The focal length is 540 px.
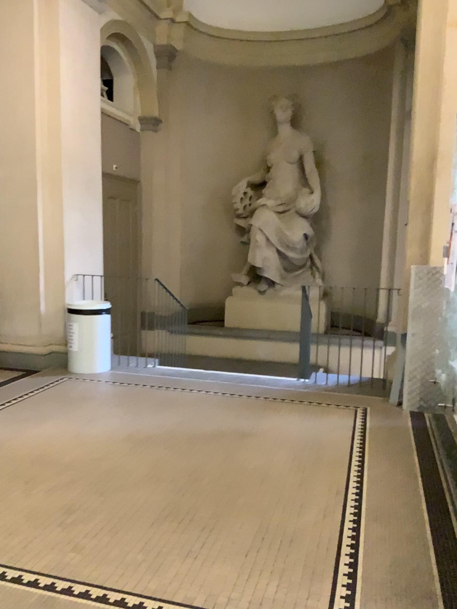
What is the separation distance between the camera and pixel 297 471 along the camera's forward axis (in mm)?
3388

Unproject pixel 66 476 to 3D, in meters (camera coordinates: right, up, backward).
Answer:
(-0.97, -1.03, -3.23)

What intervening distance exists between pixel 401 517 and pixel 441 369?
6.31 ft

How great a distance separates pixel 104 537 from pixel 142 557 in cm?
26

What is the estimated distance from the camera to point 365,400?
16.2 feet

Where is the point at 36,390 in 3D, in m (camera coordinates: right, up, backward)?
(-1.71, -0.76, -4.80)

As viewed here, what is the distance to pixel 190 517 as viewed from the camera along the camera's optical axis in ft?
9.16

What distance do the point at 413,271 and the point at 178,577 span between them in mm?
3377

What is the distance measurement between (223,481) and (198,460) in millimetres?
329

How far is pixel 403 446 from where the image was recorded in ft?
12.5

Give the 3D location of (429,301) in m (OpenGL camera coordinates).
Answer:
(1.71, 0.02, -4.63)

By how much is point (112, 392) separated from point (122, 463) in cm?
155

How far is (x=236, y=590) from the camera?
7.26 ft

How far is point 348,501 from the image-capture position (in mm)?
2998

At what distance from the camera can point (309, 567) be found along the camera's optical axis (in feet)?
7.82

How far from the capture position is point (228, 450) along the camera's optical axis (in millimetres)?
3681

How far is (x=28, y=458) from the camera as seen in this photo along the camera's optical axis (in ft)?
11.3

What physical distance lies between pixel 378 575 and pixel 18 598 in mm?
1503
